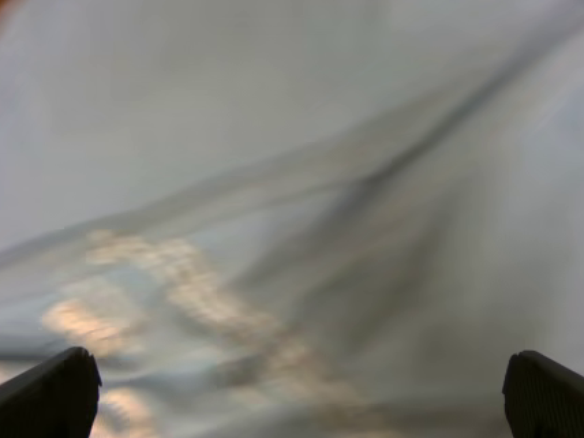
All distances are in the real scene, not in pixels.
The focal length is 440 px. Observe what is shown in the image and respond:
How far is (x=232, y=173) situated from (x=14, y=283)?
144mm

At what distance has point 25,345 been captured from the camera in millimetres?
259

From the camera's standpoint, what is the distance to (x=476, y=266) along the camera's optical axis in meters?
0.222

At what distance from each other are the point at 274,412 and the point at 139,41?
21.4 cm

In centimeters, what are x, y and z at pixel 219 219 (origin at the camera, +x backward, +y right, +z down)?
(-23.9, -3.9, 0.0)

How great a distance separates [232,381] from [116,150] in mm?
142

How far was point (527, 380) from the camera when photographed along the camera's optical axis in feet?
0.283

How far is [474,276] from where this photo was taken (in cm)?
22.3

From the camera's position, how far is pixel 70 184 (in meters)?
0.249

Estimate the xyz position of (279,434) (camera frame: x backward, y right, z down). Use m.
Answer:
(-0.242, -0.007, 0.117)

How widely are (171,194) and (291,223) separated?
0.068 metres

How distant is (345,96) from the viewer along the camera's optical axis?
0.226 metres

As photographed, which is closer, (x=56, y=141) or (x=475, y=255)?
(x=475, y=255)

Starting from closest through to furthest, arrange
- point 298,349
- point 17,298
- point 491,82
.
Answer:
1. point 491,82
2. point 298,349
3. point 17,298

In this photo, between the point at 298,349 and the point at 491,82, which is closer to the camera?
the point at 491,82

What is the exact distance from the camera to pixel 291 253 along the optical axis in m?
0.235

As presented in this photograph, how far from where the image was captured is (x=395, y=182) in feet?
0.739

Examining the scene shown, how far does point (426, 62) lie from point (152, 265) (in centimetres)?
18.0

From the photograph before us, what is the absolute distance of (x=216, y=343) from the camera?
0.799ft

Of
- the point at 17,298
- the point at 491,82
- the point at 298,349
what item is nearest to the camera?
the point at 491,82

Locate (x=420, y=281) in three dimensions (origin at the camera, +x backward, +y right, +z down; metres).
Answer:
(-0.227, 0.066, 0.032)

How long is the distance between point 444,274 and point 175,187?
0.489 feet
